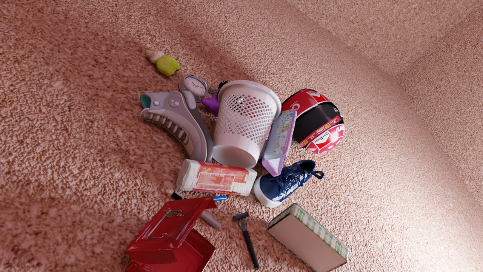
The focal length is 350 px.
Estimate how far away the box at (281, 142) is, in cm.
104.8
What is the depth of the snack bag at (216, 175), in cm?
90.5
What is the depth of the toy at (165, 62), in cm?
112.9
